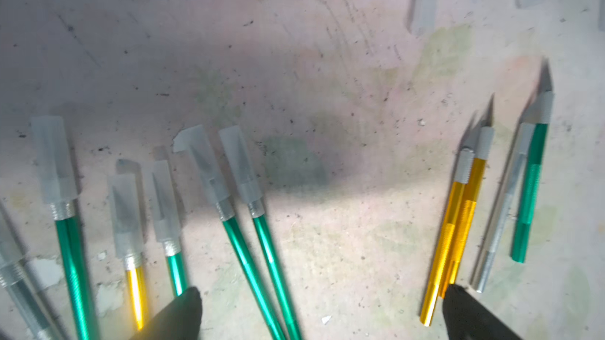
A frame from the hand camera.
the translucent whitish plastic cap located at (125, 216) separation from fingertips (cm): 11.1
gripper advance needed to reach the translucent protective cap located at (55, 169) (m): 0.043
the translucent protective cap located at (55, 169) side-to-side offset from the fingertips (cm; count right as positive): -13.3
